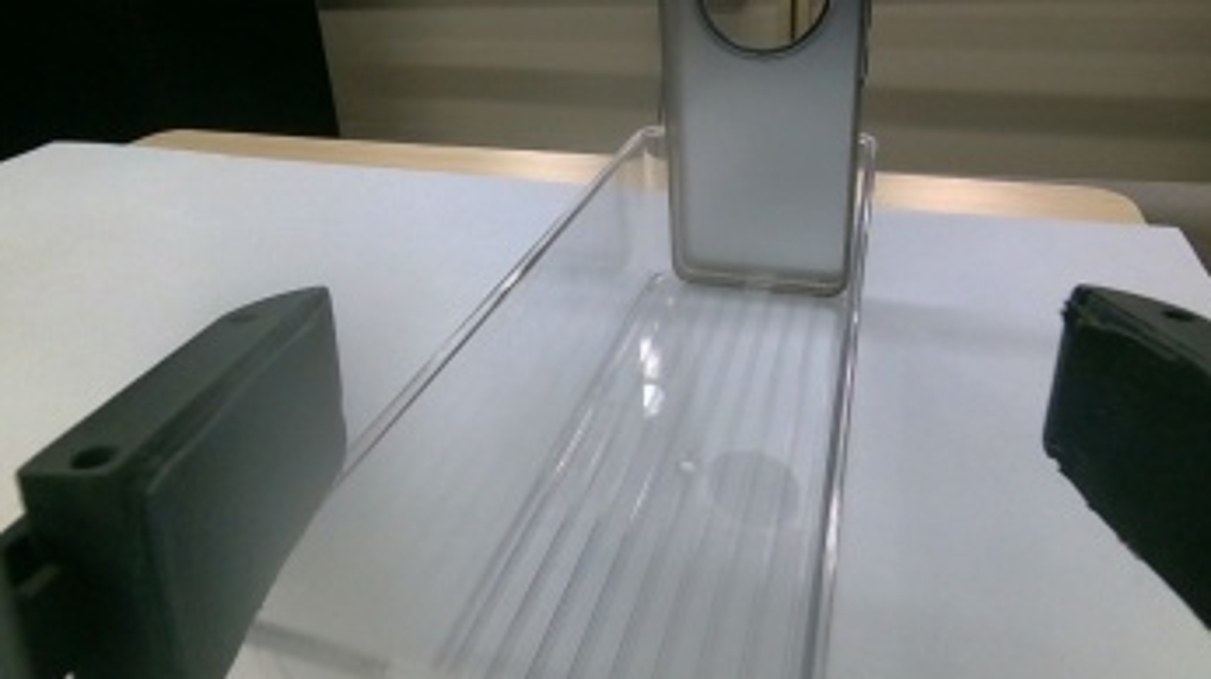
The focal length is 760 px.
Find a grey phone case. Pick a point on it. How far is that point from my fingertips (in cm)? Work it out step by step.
Where the fingertips would meet: pixel (685, 308), depth ≈ 11.2 cm
Grey phone case: pixel (761, 92), depth ≈ 30.5 cm
Forward = object depth - fingertip depth = 30.5 - 11.2 = 19.3 cm
Right of the fingertips ≈ 4.6 cm
Down from the fingertips ≈ -7.5 cm
Total distance = √(forward² + right² + down²) = √(19.3² + 4.6² + (-7.5)²) = 21.2 cm
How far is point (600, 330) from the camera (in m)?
0.29
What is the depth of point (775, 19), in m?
1.45
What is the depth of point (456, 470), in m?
0.20
